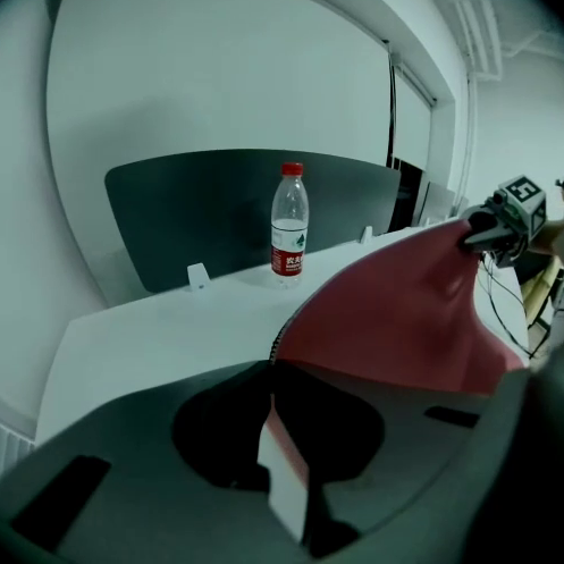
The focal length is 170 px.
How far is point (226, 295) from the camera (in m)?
0.333
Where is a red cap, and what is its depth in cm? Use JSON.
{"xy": [291, 169], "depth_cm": 23.4}
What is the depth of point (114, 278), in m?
0.396
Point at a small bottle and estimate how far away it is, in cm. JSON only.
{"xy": [291, 208], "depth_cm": 25.9}
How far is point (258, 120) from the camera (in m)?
0.379
